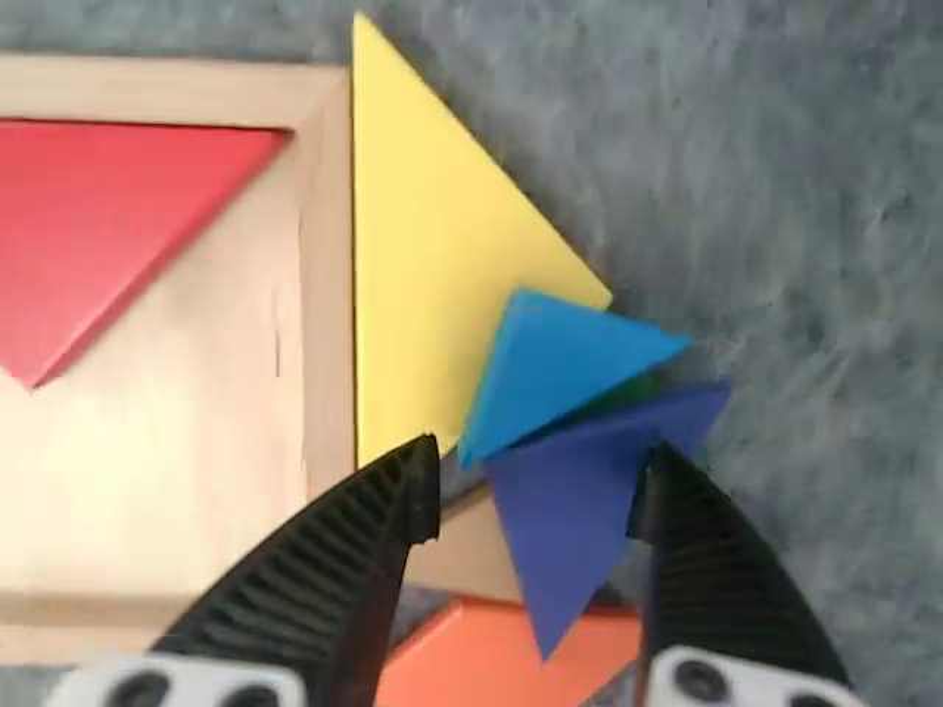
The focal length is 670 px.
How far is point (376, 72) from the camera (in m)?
0.12
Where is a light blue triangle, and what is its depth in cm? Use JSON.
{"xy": [559, 367], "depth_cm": 12.8}
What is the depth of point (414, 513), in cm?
11.2
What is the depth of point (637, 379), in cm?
13.8
